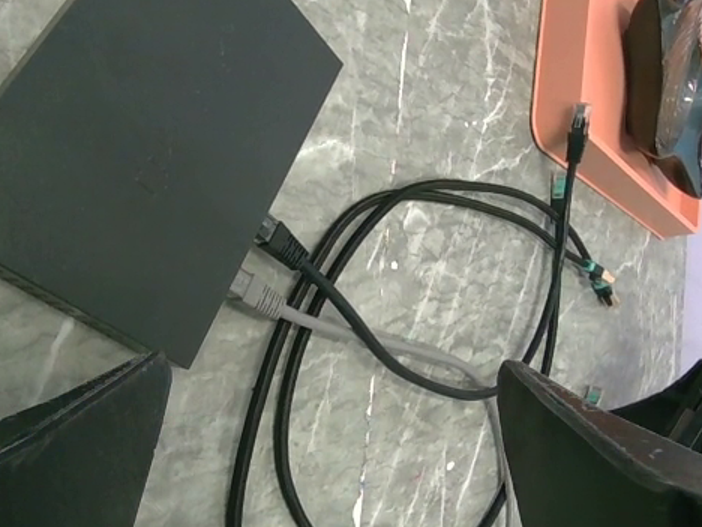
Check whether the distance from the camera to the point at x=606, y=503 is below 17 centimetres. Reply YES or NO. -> YES
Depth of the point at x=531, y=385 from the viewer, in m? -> 0.119 metres
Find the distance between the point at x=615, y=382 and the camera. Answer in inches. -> 23.1 inches
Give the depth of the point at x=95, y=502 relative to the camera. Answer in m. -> 0.107 metres
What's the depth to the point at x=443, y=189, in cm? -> 38.0 centimetres
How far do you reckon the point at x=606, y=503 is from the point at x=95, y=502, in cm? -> 8.9 centimetres
